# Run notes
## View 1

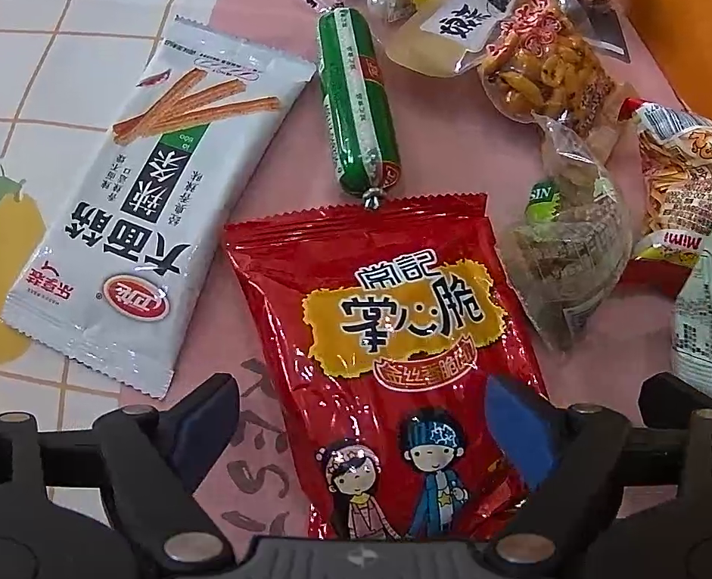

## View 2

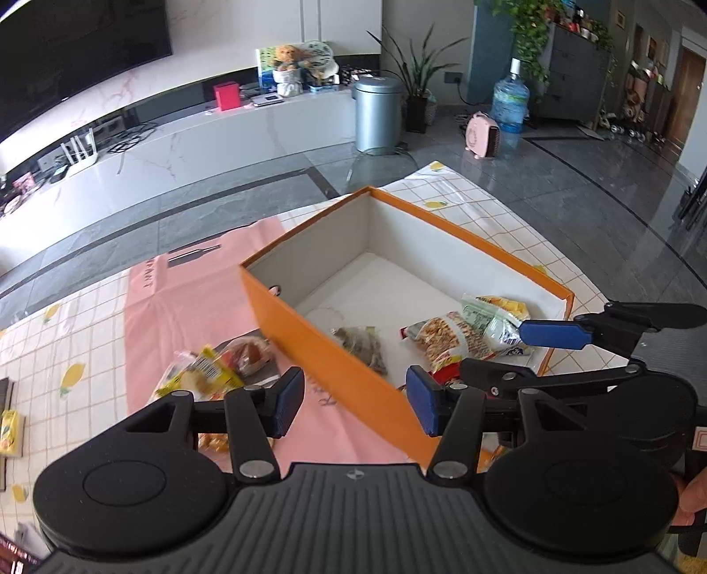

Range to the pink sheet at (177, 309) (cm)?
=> 43.1 cm
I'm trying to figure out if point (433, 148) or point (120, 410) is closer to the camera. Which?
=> point (120, 410)
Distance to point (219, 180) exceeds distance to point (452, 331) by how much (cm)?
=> 115.7 cm
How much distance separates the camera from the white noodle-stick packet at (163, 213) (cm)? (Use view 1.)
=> 17.8 cm
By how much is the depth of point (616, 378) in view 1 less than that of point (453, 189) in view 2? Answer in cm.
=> 44.1 cm
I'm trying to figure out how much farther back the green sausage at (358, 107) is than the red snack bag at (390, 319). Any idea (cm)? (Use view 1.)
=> 2.7 cm
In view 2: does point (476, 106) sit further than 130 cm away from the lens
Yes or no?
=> yes
